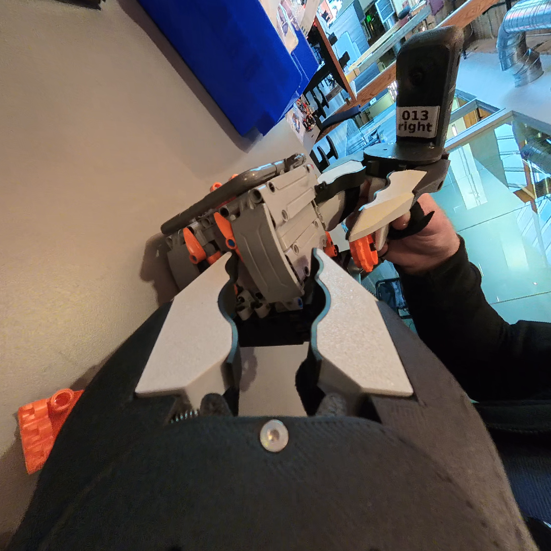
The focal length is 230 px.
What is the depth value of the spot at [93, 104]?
Somewhere near 6.5 in.
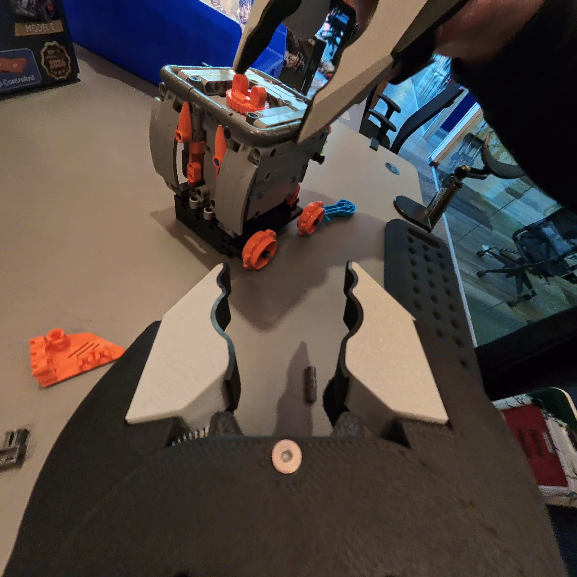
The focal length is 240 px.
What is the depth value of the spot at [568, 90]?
Somewhere near 7.1 in.
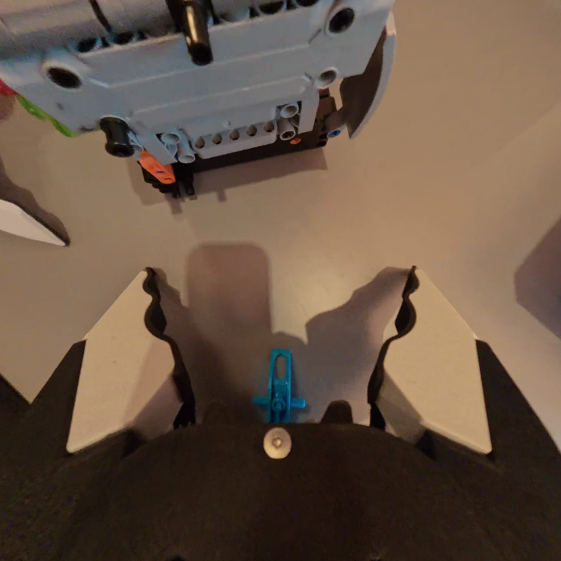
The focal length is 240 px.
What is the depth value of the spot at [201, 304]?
Somewhere near 5.5 in.
